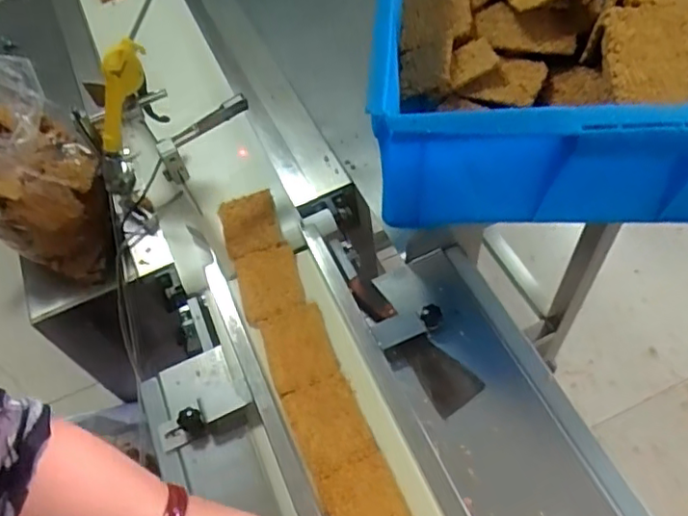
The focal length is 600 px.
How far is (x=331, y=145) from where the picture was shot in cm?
80.1

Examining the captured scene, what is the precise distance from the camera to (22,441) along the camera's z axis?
0.358 m

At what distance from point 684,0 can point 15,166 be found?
755 millimetres

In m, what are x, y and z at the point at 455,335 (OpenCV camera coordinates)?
(0.118, 0.082, 0.637)

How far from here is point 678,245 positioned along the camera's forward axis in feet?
4.780

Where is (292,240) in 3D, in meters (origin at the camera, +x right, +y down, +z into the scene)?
(-0.064, -0.022, 0.750)

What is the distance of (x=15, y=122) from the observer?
741 millimetres

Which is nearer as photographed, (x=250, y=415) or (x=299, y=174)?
(x=250, y=415)

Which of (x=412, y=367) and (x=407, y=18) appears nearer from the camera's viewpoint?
(x=412, y=367)

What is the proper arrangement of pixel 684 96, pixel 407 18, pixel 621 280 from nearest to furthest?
pixel 684 96
pixel 407 18
pixel 621 280

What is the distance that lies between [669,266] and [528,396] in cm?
107.2

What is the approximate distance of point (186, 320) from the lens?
67.8 cm

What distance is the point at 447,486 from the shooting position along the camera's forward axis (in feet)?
1.797

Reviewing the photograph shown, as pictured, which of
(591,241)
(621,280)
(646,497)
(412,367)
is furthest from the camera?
(621,280)

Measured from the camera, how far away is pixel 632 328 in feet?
4.648

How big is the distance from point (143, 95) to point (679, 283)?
1294mm

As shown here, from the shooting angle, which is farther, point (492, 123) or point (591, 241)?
point (591, 241)

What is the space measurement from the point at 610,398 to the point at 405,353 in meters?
0.890

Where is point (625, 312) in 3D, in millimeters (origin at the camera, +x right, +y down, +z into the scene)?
(674, 130, 1441)

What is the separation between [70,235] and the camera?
78.7 cm

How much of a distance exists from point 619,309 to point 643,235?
0.199 meters

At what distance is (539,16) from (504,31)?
0.134 feet

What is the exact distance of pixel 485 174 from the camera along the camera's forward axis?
1.776 feet
